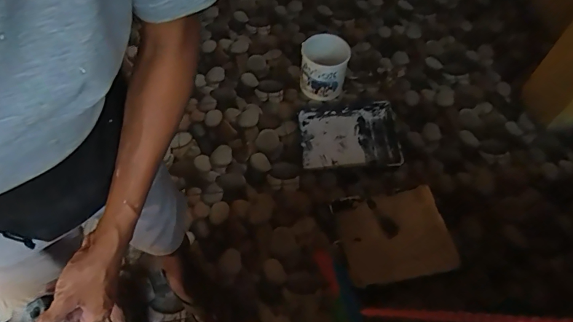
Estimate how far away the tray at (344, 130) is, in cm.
150.5
